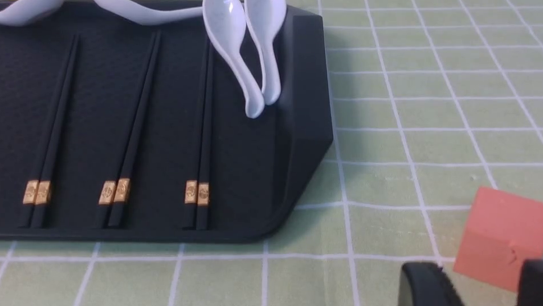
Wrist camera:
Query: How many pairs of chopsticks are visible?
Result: There are three pairs of chopsticks visible.
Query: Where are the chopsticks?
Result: The chopsticks are in the black tray.
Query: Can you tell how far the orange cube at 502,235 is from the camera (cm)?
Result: Approximately 26.5 cm
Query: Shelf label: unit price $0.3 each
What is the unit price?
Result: $0.3 each
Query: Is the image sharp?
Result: No, the image looks a little soft and grainy.
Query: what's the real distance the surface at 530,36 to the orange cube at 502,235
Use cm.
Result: Approximately 29.7 cm
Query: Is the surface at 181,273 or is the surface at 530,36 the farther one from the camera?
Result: The surface at 530,36
